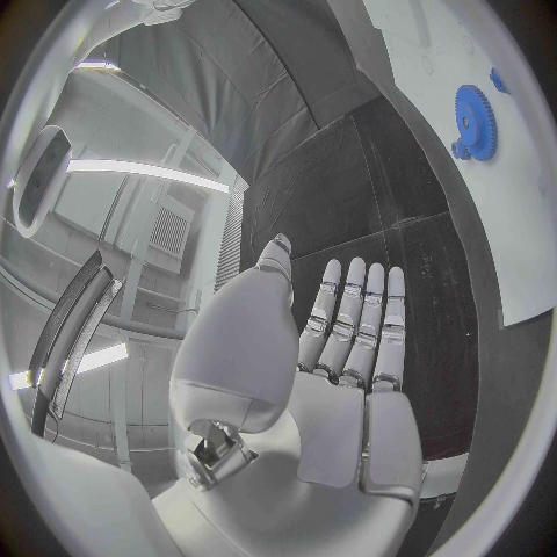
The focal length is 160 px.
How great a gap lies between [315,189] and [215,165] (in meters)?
2.43

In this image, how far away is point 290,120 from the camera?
872mm

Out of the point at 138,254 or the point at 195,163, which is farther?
the point at 195,163

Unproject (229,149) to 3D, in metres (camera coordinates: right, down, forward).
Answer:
(-0.419, -0.838, 1.075)

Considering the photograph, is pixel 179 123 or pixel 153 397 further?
pixel 179 123

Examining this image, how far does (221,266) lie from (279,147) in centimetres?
95.3

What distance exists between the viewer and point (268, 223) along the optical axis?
40.59 inches

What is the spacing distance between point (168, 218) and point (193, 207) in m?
0.58

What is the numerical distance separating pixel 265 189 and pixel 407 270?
1.03 meters

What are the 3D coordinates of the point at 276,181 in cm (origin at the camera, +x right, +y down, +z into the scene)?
(-3.3, -56.4, 106.6)

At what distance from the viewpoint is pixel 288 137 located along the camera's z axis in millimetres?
976

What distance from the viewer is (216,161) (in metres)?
2.44

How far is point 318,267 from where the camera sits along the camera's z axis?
73.7 cm

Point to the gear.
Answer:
[471,117]

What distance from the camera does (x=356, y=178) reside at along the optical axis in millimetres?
675

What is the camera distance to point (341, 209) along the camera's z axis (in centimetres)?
71.1

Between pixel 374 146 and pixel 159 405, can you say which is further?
pixel 159 405

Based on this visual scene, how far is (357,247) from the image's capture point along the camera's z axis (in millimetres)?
642
